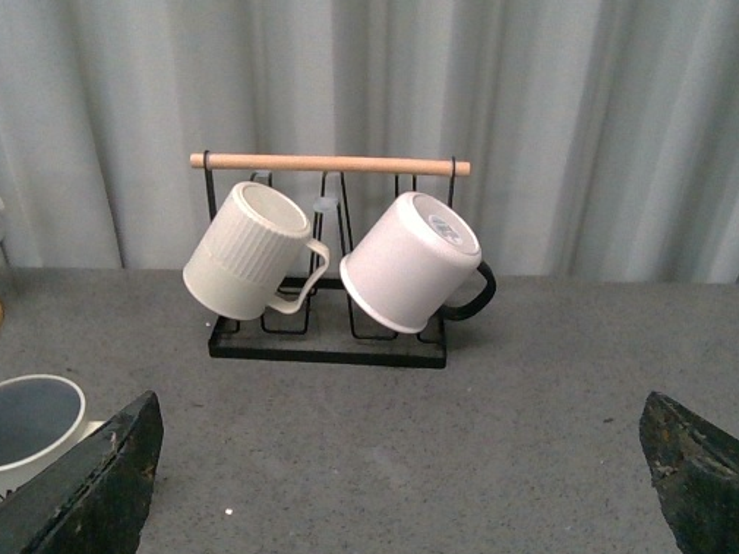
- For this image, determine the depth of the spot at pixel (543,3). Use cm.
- 57.2 centimeters
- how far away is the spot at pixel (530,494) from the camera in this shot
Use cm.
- 42.5 centimeters
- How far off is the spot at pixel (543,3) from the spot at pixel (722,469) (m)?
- 0.585 meters
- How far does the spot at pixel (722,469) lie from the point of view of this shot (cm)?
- 8.2 centimeters
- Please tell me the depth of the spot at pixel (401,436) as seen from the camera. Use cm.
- 47.0 centimeters
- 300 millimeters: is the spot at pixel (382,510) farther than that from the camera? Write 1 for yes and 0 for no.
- 1
